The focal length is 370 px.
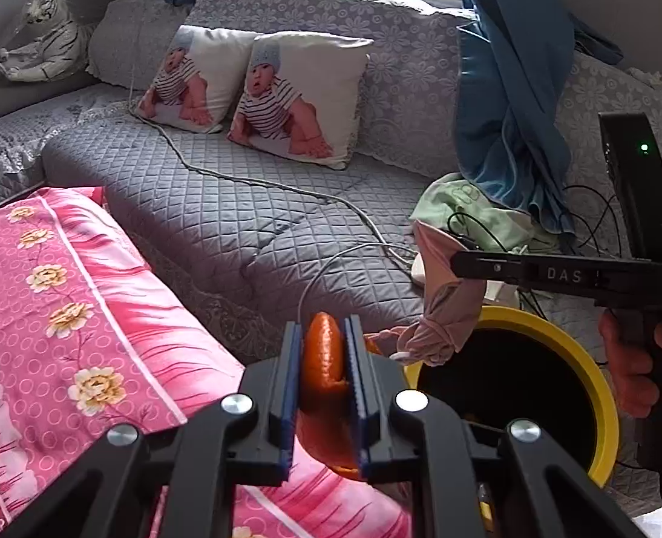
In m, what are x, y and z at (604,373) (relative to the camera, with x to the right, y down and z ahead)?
(0.448, 0.180, 0.474)

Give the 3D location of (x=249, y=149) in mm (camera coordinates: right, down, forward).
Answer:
(-226, -330, 982)

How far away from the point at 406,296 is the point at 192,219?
0.42m

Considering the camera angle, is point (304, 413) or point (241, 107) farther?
point (241, 107)

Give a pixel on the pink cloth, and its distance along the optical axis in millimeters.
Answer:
(17,344), 256 millimeters

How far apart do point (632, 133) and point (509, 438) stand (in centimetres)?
17.0

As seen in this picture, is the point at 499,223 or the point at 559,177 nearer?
the point at 499,223

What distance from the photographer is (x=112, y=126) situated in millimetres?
1023

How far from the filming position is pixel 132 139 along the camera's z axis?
0.95 meters

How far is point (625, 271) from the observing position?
13.3 cm

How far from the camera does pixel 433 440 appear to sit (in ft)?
0.22

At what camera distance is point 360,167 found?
981 mm

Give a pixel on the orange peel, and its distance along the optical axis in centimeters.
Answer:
(323,362), 11.1 centimeters

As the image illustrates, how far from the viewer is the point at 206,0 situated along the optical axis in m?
1.16

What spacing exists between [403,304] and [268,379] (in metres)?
0.49

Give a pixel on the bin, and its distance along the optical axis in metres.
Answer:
[586, 374], 0.363 metres

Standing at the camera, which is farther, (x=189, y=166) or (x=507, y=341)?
(x=189, y=166)

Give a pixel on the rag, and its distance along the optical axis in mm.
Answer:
(441, 307), 251 mm

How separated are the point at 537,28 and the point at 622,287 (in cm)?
86.4

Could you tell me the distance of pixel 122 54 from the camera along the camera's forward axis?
137.5cm

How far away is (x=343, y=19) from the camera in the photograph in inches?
38.02
